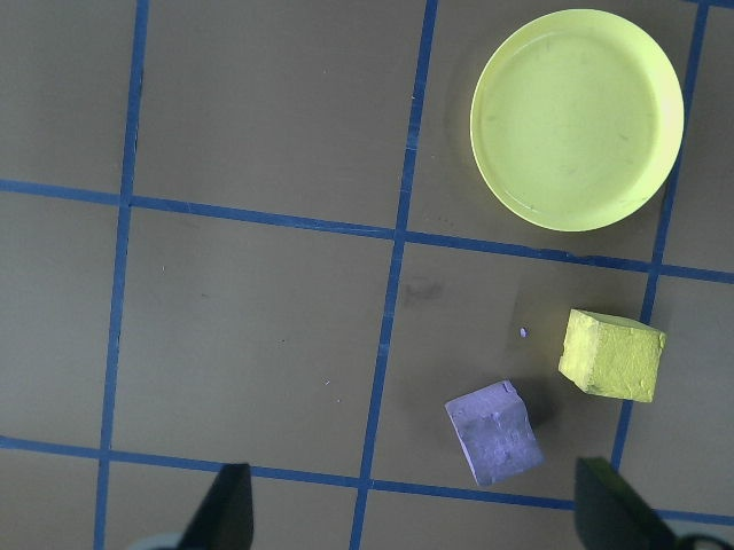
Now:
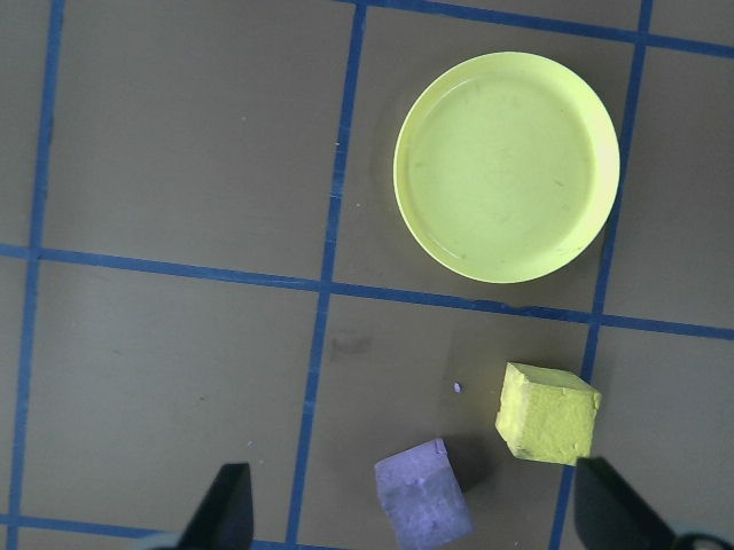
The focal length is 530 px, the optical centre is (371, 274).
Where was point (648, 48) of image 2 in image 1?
[711, 8]
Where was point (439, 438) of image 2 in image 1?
[506, 380]
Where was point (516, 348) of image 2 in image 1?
[579, 296]
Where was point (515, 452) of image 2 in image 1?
[585, 388]
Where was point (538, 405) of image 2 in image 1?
[607, 343]
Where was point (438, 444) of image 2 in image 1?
[506, 384]
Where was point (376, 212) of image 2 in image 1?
[450, 164]
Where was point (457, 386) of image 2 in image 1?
[523, 331]
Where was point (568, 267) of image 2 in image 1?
[631, 218]
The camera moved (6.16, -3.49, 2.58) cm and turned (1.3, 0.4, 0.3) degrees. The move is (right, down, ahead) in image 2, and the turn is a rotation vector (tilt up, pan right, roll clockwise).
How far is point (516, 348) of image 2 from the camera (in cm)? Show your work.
Same point in image 1: (579, 296)
Lens distortion: small
Without the rotation = (579, 296) rotated by (-1.3, -0.4, -0.3) degrees = (575, 307)
Shift in x = 575 − 516 = 59 px
Pixels from centre = 575 − 371 = 204 px
Depth = (focal length × move right − pixels from centre × move ahead) ÷ shift = (530 × 6.16 − 204 × 2.58) ÷ 59 = (3264.8 − 526.32) ÷ 59 = 2738.48 ÷ 59 = 46.4 cm
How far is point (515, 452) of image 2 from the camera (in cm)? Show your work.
Same point in image 1: (585, 388)
Lens distortion: small
Without the rotation = (585, 388) rotated by (-1.3, -0.4, -0.3) degrees = (582, 399)
Shift in x = 582 − 515 = 67 px
Pixels from centre = 582 − 371 = 211 px
Depth = (focal length × move right − pixels from centre × move ahead) ÷ shift = (530 × 6.16 − 211 × 2.58) ÷ 67 = (3264.8 − 544.38) ÷ 67 = 2720.42 ÷ 67 = 40.6 cm
